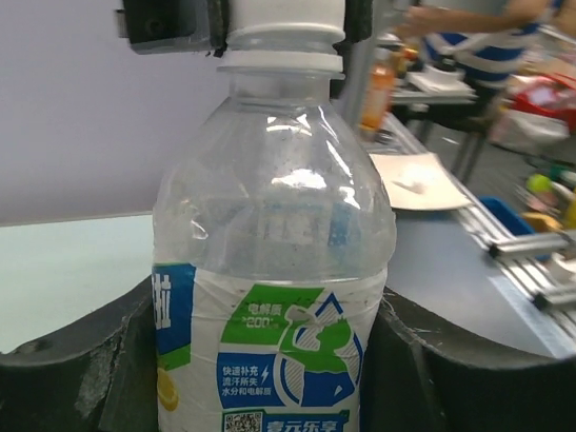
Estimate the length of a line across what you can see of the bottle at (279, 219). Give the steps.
True size: about 6.2 cm
Endpoints: (154, 219), (394, 219)
Size in the image = 394 - 154 = 240 px
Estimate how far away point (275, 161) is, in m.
0.097
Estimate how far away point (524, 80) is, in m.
3.028
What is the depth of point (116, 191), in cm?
81.2
